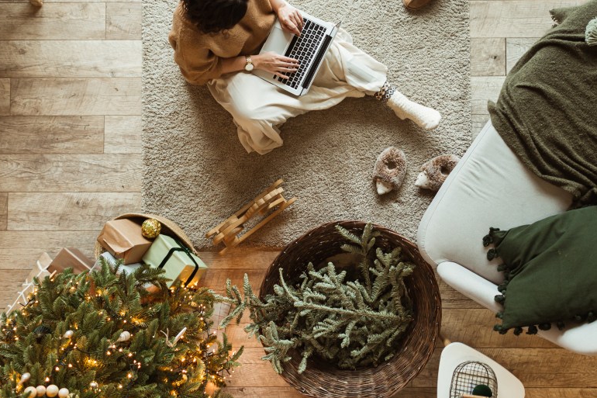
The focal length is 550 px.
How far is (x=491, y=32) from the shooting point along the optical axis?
7.08 ft

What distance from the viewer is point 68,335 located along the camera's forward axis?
158 centimetres

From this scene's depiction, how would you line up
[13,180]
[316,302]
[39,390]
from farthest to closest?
1. [13,180]
2. [316,302]
3. [39,390]

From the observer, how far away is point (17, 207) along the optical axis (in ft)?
7.81

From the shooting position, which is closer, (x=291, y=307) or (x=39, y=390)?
(x=39, y=390)

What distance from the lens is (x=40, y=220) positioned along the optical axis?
2368mm

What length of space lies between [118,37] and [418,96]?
1252mm

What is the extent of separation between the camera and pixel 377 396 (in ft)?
6.30

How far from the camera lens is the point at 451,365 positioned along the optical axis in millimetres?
1890

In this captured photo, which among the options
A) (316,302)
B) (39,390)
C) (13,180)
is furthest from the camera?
(13,180)

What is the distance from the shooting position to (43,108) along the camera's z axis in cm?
235

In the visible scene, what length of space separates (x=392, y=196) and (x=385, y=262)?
36 centimetres

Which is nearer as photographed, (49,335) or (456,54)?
(49,335)

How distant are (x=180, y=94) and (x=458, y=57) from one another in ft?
3.74

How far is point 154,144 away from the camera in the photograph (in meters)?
2.30

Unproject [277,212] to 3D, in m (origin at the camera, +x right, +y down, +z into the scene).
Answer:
(-0.08, 0.05, 2.19)

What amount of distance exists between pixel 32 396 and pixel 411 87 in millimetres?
1612

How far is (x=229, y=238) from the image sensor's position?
2225mm

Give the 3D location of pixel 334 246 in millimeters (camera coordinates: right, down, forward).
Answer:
(140, 177, 2109)

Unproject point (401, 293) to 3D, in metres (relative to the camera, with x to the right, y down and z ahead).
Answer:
(0.38, 0.35, 2.04)

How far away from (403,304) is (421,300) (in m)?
0.08

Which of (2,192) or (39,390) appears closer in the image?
(39,390)

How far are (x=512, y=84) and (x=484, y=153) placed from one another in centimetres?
25
